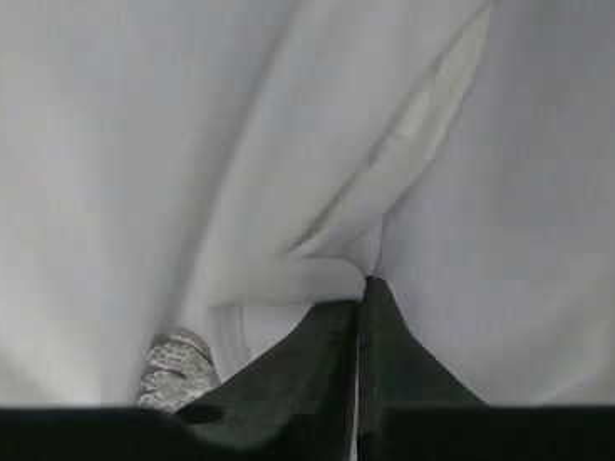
- what depth is the brooch at (176,366) at
- Around 17 cm.
- What distance is the spot at pixel (59,205) from the camera at?
- Around 15 cm.
- please estimate depth for the spot at pixel (459,290)
- It's about 16 cm away.
- how far away is the spot at pixel (555,176) from the camera in this shot
- Depth: 14 cm.
- i need the depth for the spot at pixel (86,136)
- 14 cm from the camera.
- So how far is the spot at pixel (86,136) from the spot at pixel (61,173)?
- They're about 1 cm apart.
- how about the spot at pixel (61,173), is it farther than 25 cm from the camera
- No
- Estimate depth: the spot at pixel (344,186).
- That's 14 cm.
